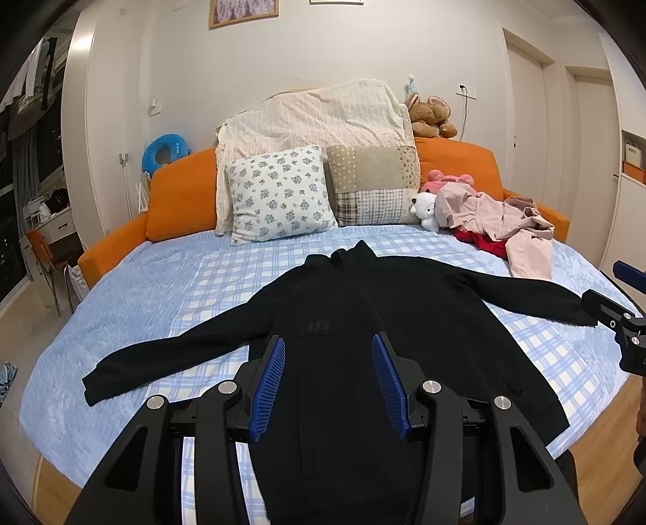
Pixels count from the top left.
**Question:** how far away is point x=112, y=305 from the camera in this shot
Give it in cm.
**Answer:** Approximately 57.2 centimetres.

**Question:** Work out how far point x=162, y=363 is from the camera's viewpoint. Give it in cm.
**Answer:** About 39.9 centimetres from the camera.

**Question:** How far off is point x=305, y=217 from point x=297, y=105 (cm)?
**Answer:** approx 66.7 centimetres

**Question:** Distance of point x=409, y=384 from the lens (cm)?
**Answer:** 7.8 centimetres.

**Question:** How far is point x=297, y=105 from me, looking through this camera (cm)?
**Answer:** Looks like 104.3 centimetres.

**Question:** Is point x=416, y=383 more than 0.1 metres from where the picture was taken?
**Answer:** Nope

